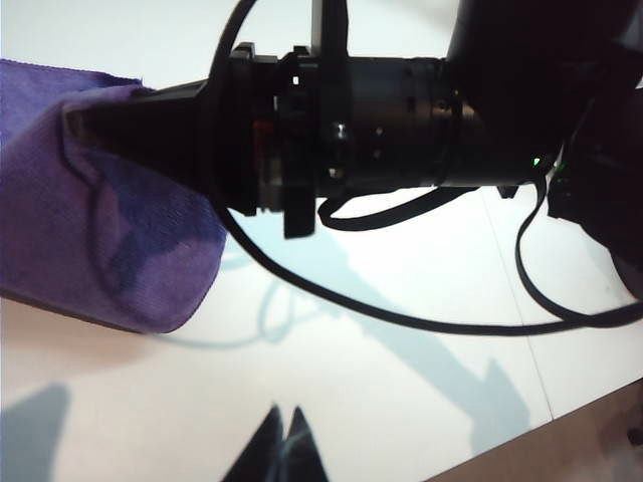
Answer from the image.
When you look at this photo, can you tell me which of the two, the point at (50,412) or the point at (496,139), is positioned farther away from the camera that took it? point at (50,412)
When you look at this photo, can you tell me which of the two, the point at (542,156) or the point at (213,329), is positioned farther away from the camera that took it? point at (213,329)
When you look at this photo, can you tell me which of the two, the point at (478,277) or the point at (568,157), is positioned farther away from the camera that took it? point at (478,277)
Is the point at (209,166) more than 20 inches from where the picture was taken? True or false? false
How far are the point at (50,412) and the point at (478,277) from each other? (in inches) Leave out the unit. 18.4
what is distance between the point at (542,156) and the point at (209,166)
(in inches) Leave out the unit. 5.1
